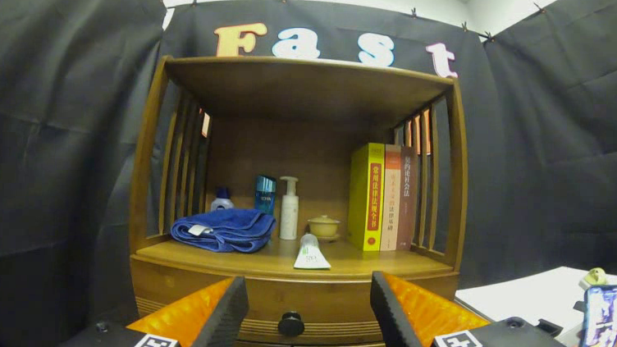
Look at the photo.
- The folded blue towel seen at 223,230 nearer to the lens than the white pump bottle seen at 289,207?
- Yes.
- I'd like the distance from the camera to the drawer seen at 304,311. Answer in a sentence.
- From the lens, the drawer seen at 304,311 is about 35.7 centimeters away.
- Distance between the small lidded cup seen at 323,227 and the drawer seen at 304,311 please
Answer in a sentence.
- The estimated distance from the drawer seen at 304,311 to the small lidded cup seen at 323,227 is 32.0 centimeters.
